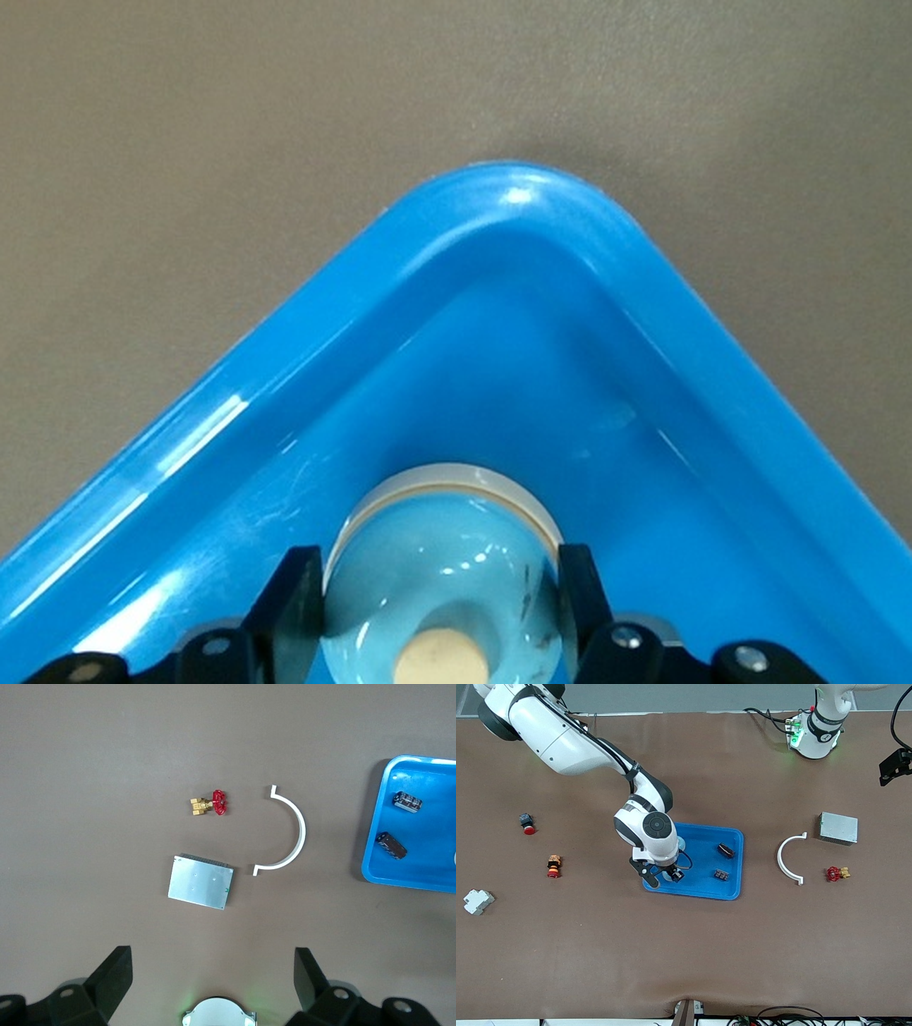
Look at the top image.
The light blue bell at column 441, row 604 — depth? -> 14.3cm
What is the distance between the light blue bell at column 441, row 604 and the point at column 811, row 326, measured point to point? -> 11.7cm
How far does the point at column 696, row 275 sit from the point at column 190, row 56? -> 14.3cm
